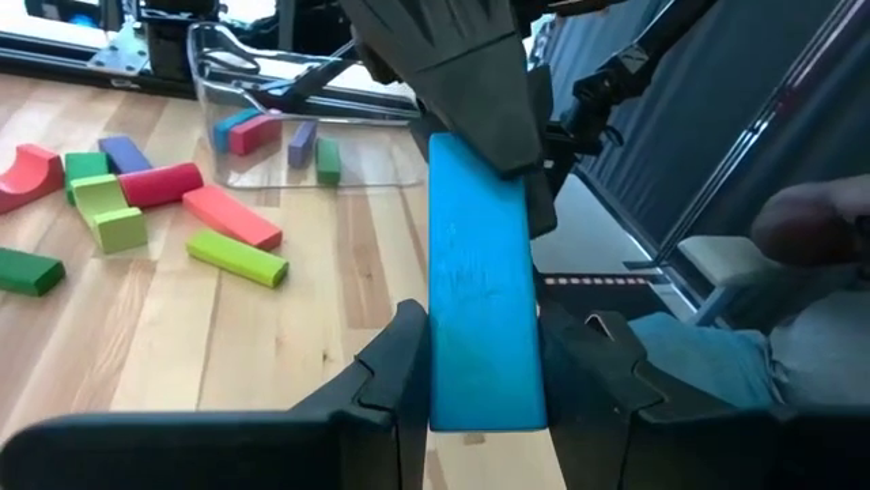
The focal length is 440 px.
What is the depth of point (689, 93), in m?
2.027
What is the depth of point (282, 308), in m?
0.333
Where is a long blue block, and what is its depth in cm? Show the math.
Location: (487, 383)
Edge pixels: (430, 282), (532, 282)
Span in the image = 532 − 430 = 102 px
Physical span ≈ 2.3 cm
Depth = focal length × physical span ÷ span in the image = 440 × 2.3 ÷ 102 = 9.9 cm
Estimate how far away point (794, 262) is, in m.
0.569
